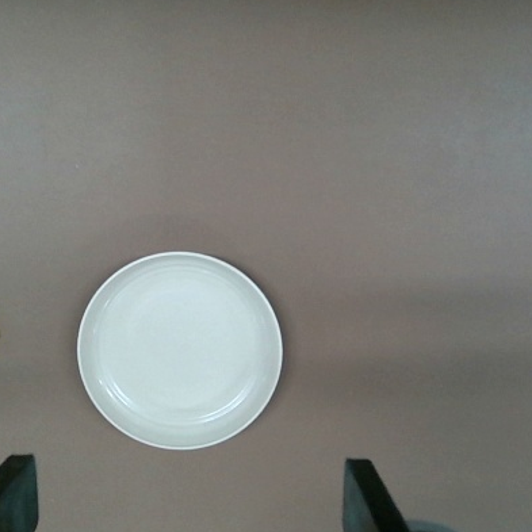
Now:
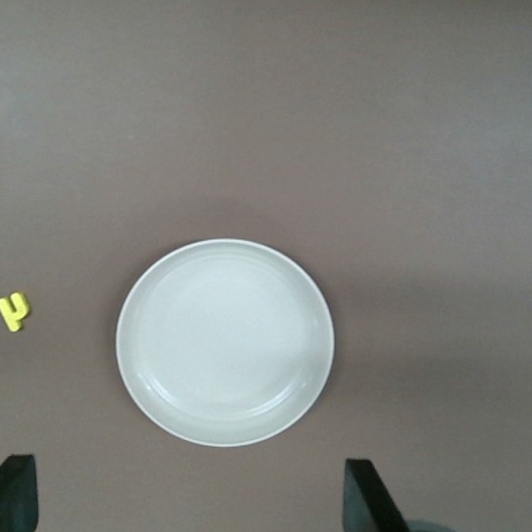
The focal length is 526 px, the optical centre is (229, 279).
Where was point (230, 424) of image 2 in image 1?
[194, 428]
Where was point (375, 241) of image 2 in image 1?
[314, 244]
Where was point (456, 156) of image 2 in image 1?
[382, 158]
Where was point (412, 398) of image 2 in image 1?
[366, 391]
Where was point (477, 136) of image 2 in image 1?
[399, 137]
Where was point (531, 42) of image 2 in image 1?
[439, 47]
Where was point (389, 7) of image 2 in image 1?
[303, 27]
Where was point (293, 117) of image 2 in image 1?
[225, 135]
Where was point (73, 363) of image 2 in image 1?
[42, 381]
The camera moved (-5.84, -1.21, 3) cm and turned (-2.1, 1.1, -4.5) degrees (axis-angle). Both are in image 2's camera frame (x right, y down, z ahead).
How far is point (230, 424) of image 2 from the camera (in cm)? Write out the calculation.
In image 1: (194, 428)
Lens distortion: small
Without the rotation = (194, 428) rotated by (2.1, -1.1, 4.5) degrees = (173, 404)
Disparity in x = 173 - 230 = -57 px
Pixels from centre = 173 - 229 = -56 px
Depth = (focal length * move right - pixels from centre * move ahead) / disparity = (526 * (-5.84) - (-56) * 3) / (-57) = (-3071.84 - (-168)) / (-57) = -2903.84 / (-57) = 50.9 cm
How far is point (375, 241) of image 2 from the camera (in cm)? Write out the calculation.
In image 1: (314, 244)
Lens distortion: small
Without the rotation = (314, 244) rotated by (2.1, -1.1, 4.5) degrees = (307, 231)
Disparity in x = 307 - 375 = -68 px
Pixels from centre = 307 - 229 = 78 px
Depth = (focal length * move right - pixels from centre * move ahead) / disparity = (526 * (-5.84) - 78 * 3) / (-68) = (-3071.84 - 234) / (-68) = -3305.84 / (-68) = 48.6 cm
